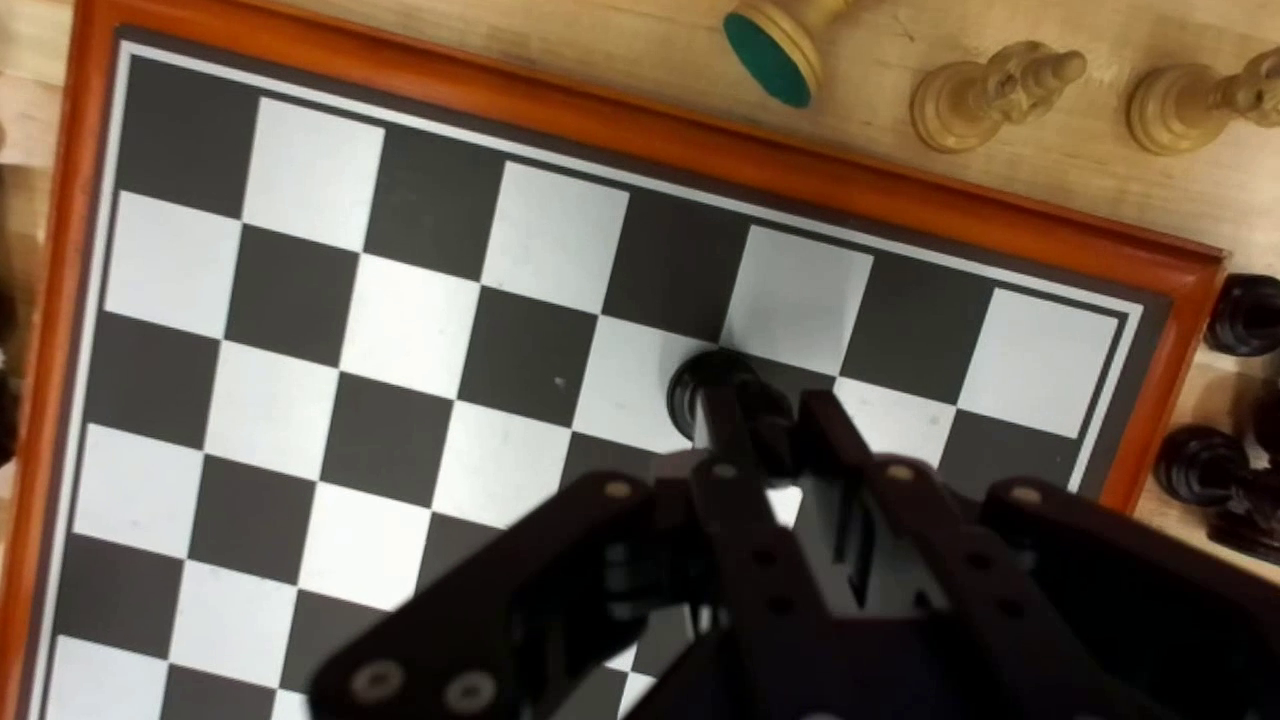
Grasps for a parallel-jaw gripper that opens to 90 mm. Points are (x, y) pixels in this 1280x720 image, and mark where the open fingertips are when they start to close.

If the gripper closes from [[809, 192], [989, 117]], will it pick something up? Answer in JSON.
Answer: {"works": false, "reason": "finger_hits_object"}

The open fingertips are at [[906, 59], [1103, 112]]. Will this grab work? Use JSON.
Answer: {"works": true}

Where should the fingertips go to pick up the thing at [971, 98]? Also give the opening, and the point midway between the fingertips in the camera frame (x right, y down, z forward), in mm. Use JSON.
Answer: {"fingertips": [[892, 137], [1111, 48]], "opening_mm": 64, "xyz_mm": [102, -76, 208]}

